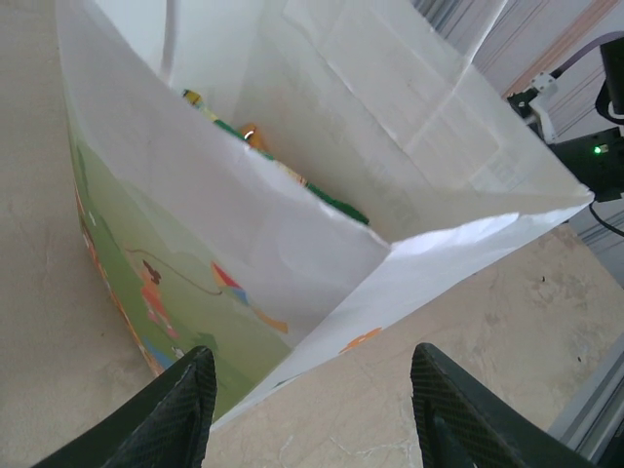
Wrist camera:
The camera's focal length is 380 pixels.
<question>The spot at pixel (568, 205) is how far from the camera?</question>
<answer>About 14.0 centimetres.</answer>
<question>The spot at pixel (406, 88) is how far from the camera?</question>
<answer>About 18.9 centimetres.</answer>
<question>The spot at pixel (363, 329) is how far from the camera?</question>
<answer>About 15.9 centimetres.</answer>
